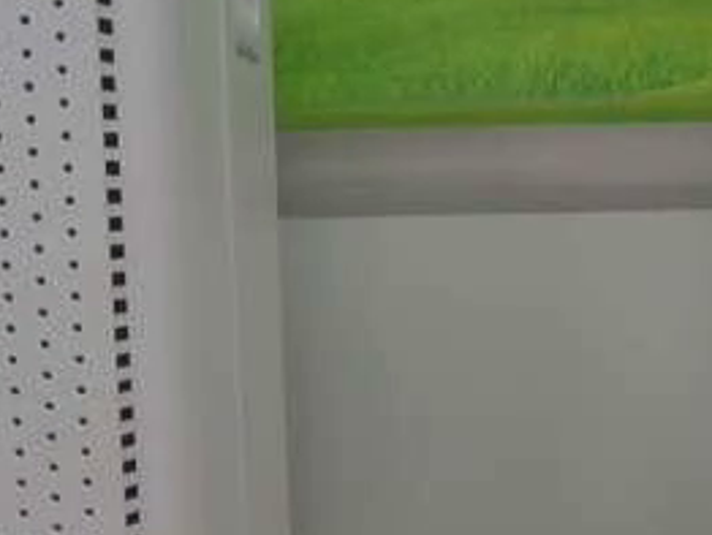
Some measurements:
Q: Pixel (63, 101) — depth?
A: approximately 56.8 cm
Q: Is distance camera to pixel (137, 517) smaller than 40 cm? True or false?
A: false
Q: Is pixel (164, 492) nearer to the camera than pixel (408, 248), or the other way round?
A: pixel (164, 492)
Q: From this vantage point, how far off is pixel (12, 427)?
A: approximately 58.3 cm
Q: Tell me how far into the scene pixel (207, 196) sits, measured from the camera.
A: approximately 64.0 cm
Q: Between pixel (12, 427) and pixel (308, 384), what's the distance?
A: approximately 53.9 cm
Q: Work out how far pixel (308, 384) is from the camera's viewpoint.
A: approximately 110.5 cm
